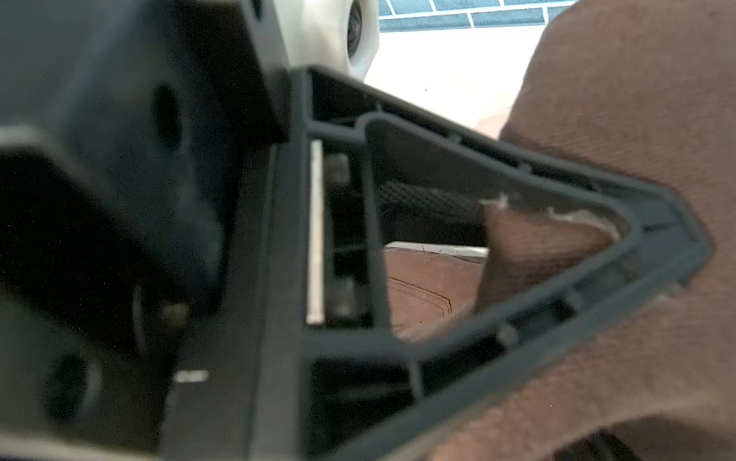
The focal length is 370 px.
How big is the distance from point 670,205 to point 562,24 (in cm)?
5.5

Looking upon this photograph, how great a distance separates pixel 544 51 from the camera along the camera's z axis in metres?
0.096

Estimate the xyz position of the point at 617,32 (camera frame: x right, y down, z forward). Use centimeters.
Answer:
(6.2, -4.6, 8.6)

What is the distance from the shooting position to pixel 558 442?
0.065 meters

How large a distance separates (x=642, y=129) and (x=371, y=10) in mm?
81

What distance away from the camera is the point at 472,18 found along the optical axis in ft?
1.863

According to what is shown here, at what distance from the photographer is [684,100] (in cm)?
7.7

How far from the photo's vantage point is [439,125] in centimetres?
7.5

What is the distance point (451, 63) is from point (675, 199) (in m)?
0.535

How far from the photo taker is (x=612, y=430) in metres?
0.076

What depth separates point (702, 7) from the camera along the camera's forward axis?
83 mm

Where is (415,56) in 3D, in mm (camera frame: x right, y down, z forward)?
(80, -270, 596)

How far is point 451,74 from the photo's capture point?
533mm

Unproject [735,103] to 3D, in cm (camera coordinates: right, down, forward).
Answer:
(8.0, -2.6, 7.6)

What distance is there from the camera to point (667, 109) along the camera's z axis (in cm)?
7.7
